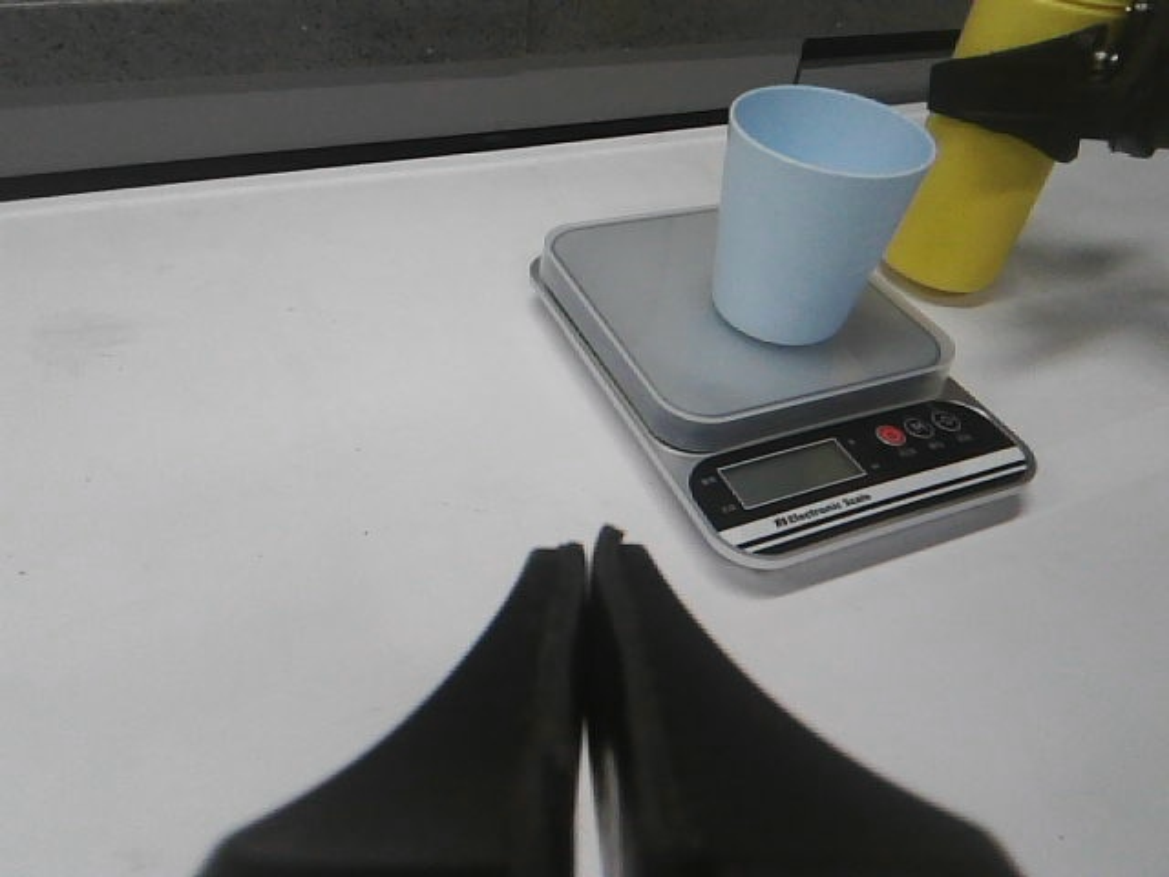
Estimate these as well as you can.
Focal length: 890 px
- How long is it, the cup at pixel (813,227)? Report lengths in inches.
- About 4.0 in.
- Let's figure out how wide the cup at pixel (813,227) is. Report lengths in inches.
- About 2.6 in.
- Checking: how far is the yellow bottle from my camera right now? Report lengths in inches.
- About 17.2 in.
